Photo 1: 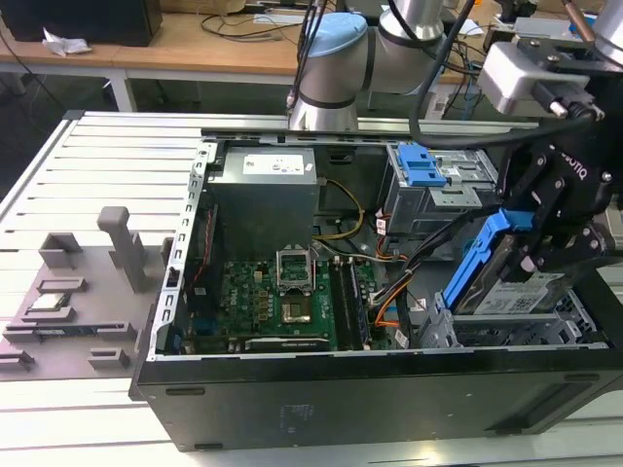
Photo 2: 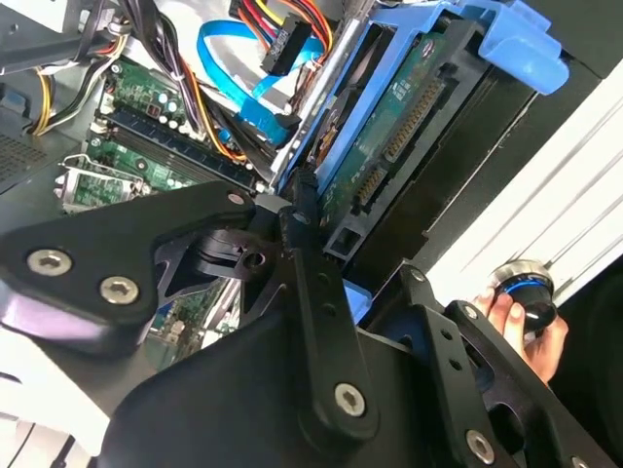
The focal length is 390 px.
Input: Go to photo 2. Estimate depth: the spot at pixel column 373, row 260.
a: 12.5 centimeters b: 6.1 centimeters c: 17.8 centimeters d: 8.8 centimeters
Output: a
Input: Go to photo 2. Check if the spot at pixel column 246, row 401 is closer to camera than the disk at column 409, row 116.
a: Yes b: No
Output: a
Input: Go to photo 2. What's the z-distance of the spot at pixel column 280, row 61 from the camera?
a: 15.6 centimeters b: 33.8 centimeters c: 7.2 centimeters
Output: a
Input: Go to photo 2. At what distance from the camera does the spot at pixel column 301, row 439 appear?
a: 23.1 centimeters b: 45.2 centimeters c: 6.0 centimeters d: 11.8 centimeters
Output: c
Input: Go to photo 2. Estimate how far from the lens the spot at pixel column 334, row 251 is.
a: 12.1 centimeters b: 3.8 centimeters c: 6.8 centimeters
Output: a
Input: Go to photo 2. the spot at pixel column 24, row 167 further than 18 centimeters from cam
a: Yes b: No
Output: a
